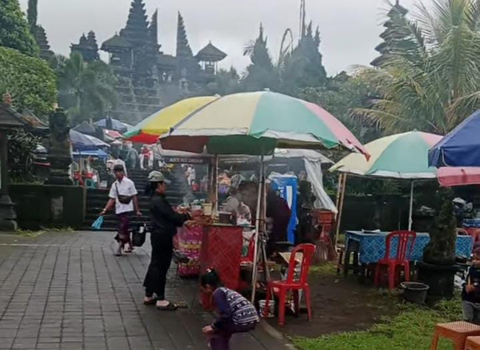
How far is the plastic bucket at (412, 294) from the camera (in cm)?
782.8
